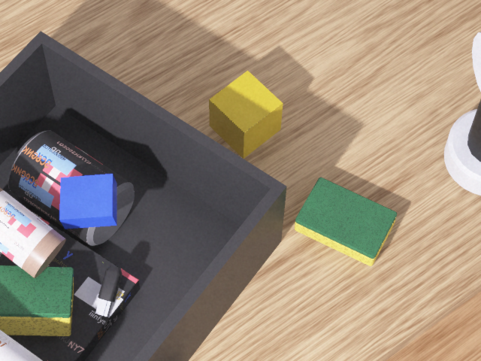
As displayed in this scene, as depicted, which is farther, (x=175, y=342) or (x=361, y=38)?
(x=361, y=38)

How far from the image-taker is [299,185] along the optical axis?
1.289 m

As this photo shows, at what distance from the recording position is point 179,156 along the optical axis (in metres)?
1.225

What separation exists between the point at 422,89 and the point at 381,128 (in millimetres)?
70

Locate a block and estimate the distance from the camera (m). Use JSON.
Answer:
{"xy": [88, 201], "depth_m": 1.166}

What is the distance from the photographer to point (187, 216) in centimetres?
126.6

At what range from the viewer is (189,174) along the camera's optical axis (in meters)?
1.245

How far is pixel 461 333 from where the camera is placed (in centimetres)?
193.9

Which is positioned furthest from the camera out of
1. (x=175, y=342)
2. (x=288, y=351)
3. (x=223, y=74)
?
(x=223, y=74)

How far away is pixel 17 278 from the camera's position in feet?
3.803

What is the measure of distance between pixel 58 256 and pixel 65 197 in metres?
0.076

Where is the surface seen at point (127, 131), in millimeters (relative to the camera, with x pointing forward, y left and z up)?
(1260, 116, 50)

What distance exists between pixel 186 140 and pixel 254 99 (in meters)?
0.119

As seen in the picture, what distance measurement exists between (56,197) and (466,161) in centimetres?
41.9

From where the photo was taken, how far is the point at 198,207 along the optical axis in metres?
1.271

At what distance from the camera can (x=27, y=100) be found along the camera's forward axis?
126.4 centimetres

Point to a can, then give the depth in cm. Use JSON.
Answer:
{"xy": [46, 173], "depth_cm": 120.6}

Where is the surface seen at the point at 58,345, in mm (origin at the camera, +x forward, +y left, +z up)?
(1171, 174, -157)

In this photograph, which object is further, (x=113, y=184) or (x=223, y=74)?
(x=223, y=74)
